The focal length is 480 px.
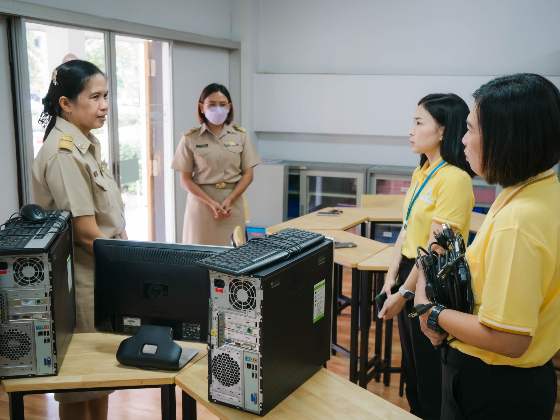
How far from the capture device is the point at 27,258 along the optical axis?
136 centimetres

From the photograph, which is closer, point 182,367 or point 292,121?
point 182,367

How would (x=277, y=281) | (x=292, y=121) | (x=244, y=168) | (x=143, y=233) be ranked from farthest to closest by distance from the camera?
1. (x=292, y=121)
2. (x=143, y=233)
3. (x=244, y=168)
4. (x=277, y=281)

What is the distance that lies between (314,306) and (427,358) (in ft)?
2.75

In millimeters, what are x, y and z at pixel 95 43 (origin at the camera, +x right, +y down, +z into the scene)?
(-1348, -1219, 3573)

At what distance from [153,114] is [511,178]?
3.69 meters

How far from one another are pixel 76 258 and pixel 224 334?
87cm

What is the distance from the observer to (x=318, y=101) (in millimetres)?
5073

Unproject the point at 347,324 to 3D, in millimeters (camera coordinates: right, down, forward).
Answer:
(510, 870, 3648)

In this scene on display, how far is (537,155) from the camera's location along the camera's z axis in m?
1.02

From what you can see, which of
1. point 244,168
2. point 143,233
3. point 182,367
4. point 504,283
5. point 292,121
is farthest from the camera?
point 292,121

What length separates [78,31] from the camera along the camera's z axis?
11.2 ft

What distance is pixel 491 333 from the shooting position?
40.3 inches

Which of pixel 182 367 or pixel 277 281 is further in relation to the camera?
pixel 182 367

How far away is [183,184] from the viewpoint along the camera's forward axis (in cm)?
356

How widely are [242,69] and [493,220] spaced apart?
181 inches

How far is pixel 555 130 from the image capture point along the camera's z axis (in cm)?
101

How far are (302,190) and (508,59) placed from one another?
2373 millimetres

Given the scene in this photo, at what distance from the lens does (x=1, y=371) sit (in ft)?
4.67

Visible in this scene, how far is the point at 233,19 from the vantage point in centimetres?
523

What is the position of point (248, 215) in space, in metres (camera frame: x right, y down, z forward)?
(-0.26, 0.05, 3.95)

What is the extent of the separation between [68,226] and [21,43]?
190 cm
